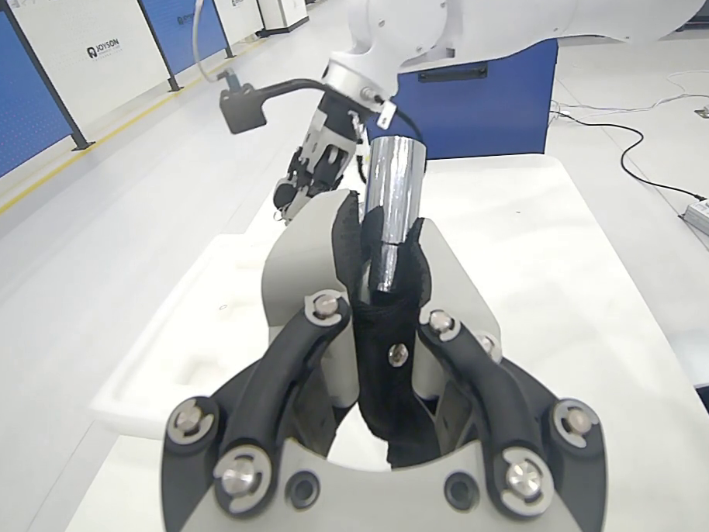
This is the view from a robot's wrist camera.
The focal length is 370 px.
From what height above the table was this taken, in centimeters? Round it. About 37 centimetres
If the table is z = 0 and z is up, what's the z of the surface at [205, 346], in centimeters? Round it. About 3 centimetres
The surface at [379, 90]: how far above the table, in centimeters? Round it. About 26 centimetres
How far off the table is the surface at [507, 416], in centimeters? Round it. About 30 centimetres
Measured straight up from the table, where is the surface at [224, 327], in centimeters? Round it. About 3 centimetres
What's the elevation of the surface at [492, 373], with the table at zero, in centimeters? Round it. About 29 centimetres
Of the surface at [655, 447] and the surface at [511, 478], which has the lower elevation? The surface at [655, 447]
